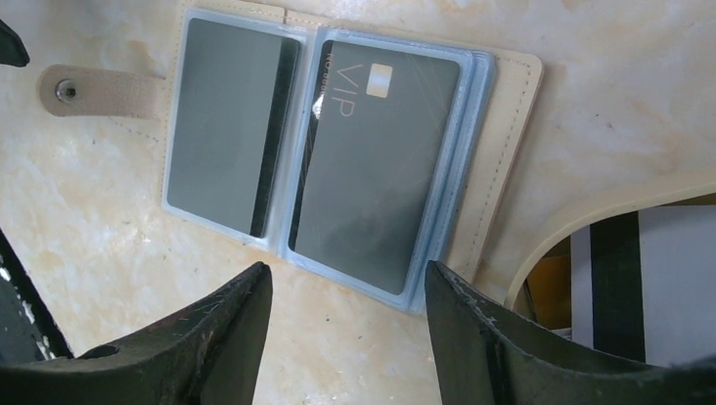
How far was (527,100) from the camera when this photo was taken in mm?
142

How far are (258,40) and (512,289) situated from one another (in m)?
0.135

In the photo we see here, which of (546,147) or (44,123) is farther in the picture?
(44,123)

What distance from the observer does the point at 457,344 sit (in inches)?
4.07

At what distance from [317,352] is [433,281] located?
88 millimetres

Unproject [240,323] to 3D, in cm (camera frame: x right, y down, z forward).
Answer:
(-2.9, 3.0, 10.5)

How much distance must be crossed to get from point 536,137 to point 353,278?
3.34 inches

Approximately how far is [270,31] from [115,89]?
0.082 m

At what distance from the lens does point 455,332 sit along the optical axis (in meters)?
0.105

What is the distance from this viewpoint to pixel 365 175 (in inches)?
6.26

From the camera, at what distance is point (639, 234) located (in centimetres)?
12.3

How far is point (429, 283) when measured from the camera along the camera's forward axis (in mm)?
141

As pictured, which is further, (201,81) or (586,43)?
(201,81)

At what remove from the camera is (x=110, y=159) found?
0.754 ft

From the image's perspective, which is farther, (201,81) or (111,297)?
(111,297)

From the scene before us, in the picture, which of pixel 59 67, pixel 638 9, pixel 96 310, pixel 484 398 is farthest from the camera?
pixel 96 310

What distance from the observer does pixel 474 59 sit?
136 millimetres

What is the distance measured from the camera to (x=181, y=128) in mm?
194

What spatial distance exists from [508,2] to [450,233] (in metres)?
0.082

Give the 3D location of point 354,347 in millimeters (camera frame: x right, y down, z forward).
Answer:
(-2, 65, 187)

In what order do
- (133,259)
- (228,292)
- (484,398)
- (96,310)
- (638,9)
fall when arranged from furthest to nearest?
(96,310)
(133,259)
(638,9)
(228,292)
(484,398)

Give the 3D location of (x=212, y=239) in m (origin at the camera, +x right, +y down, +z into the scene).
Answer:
(-0.072, 0.018, 0.209)

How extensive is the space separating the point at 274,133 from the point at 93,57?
0.406 ft
